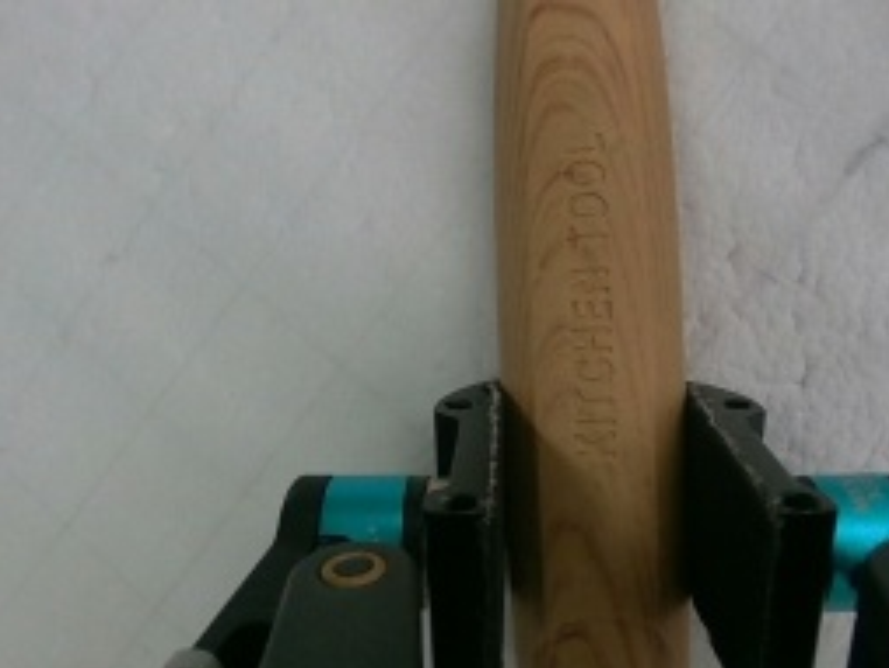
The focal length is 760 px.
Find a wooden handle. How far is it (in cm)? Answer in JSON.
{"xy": [589, 232], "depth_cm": 9.6}
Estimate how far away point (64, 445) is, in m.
0.121
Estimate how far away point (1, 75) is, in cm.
12.1
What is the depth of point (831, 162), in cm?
10.4
